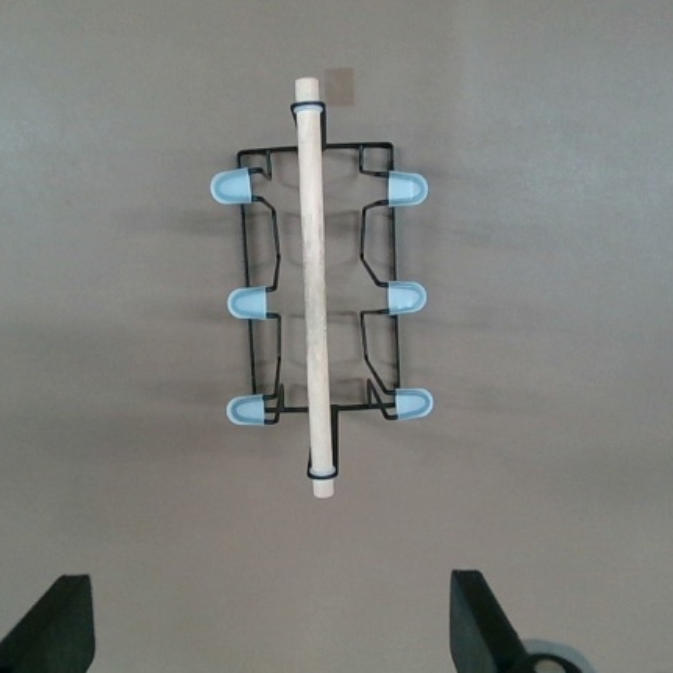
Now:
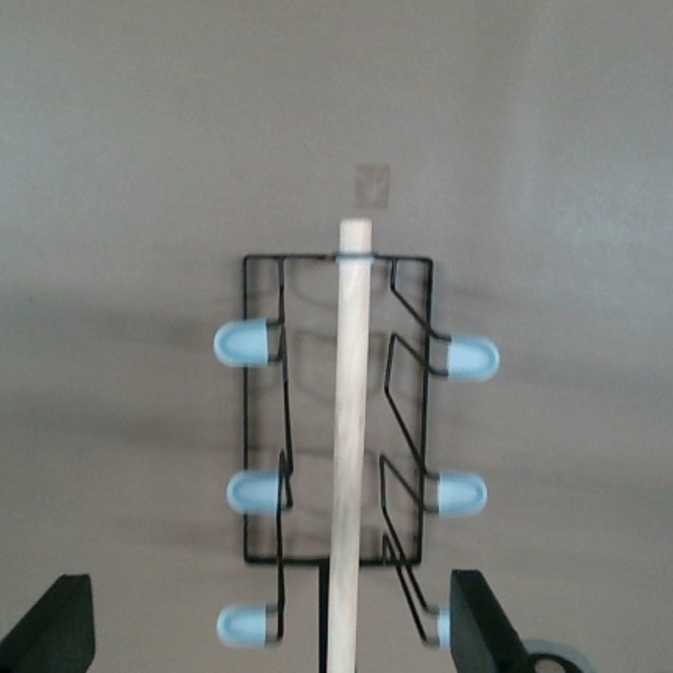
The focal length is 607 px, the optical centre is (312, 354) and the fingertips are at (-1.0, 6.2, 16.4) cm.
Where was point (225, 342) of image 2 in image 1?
[219, 188]
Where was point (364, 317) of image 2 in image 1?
[318, 153]
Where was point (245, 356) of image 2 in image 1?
[235, 197]
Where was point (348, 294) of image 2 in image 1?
[303, 134]
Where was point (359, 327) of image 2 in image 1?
[314, 158]
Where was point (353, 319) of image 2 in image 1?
[308, 152]
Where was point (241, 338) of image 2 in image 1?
[230, 183]
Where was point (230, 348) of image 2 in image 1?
[222, 192]
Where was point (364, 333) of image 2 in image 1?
[319, 165]
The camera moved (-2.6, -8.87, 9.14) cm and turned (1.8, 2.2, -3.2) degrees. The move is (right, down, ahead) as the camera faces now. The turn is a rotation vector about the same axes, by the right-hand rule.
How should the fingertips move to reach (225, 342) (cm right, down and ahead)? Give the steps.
Same point in image 1: (219, 188)
Lens distortion: small
Corrected for the turn = (219, 188) rotated by (-1.8, -2.2, 3.2) degrees = (205, 202)
Disparity in y = 202 - 342 = -140 px
Pixels from centre = 202 - 354 = -152 px
Depth = (focal length * move down - pixels from centre * move ahead) / disparity = (607 * (-8.87) - (-152) * 9.14) / (-140) = (-5384.09 - (-1389.28)) / (-140) = -3994.81 / (-140) = 28.5 cm
Right of the camera = (x - centre x) * depth / focal length = (225 - 312) * 28.5 / 607 = -4.1 cm
Down from the camera = (y - centre y) * depth / focal length = (342 - 354) * 28.5 / 607 = -0.6 cm
Offset = (right, down, depth) - fingertips = (-4.1, -0.6, 28.5) - (-1.0, 6.2, 16.4) = (-3.1, -6.8, 12.1) cm
Would the fingertips close on that exact spot? no
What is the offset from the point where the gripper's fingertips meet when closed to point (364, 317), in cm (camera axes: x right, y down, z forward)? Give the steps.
Same point in image 1: (318, 153)
Lens distortion: small
Corrected for the turn = (318, 153) rotated by (-1.8, -2.2, 3.2) degrees = (305, 174)
Disparity in y = 174 - 317 = -143 px
Pixels from centre = 174 - 354 = -180 px
Depth = (focal length * move down - pixels from centre * move ahead) / disparity = (607 * (-8.87) - (-180) * 9.14) / (-143) = (-5384.09 - (-1645.2)) / (-143) = -3738.89 / (-143) = 26.1 cm
Right of the camera = (x - centre x) * depth / focal length = (364 - 312) * 26.1 / 607 = 2.2 cm
Down from the camera = (y - centre y) * depth / focal length = (317 - 354) * 26.1 / 607 = -1.6 cm
Offset = (right, down, depth) - fingertips = (2.2, -1.6, 26.1) - (-1.0, 6.2, 16.4) = (3.2, -7.8, 9.7) cm
Would the fingertips close on that exact spot? no
